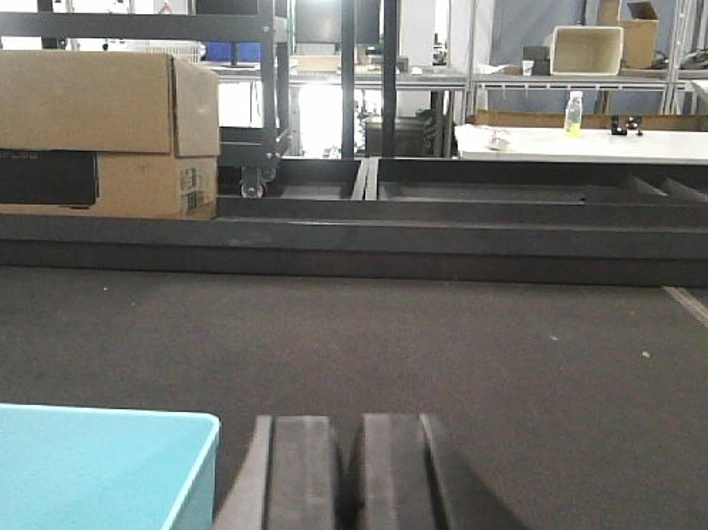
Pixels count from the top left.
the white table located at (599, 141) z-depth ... 2.345 m
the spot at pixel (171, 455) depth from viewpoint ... 0.458 m
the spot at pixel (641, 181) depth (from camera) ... 1.877 m
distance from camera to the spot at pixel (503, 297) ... 0.914 m
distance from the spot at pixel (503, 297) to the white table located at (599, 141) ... 1.622 m
